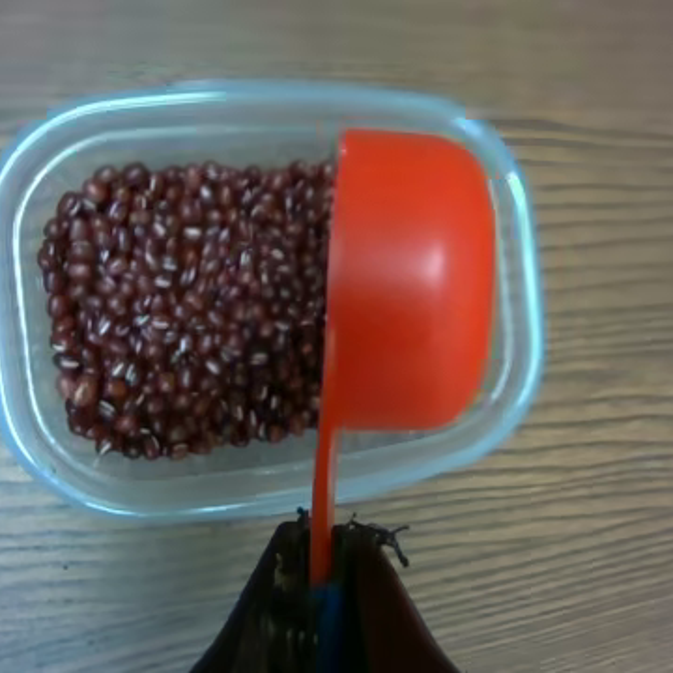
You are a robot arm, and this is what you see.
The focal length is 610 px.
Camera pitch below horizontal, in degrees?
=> 75°.
